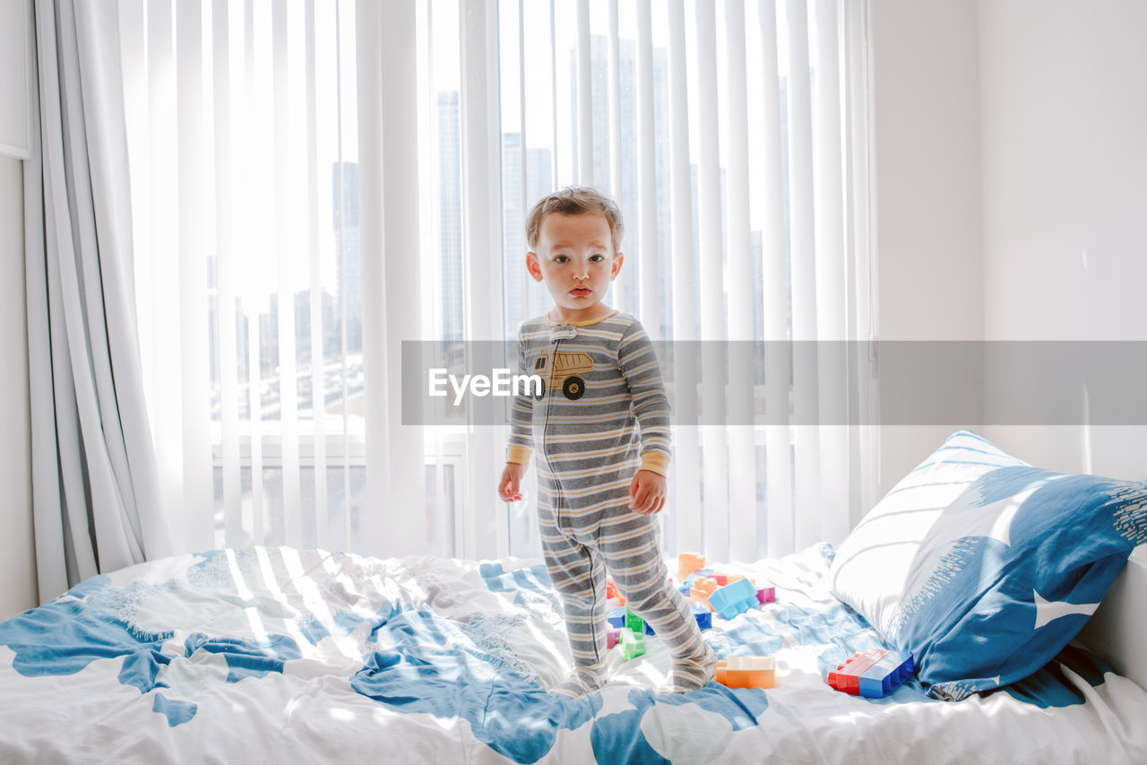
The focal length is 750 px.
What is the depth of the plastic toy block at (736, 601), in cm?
158.0
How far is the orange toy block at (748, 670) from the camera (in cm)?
121.9
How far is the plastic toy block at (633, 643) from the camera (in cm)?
141.9
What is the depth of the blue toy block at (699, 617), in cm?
147.9
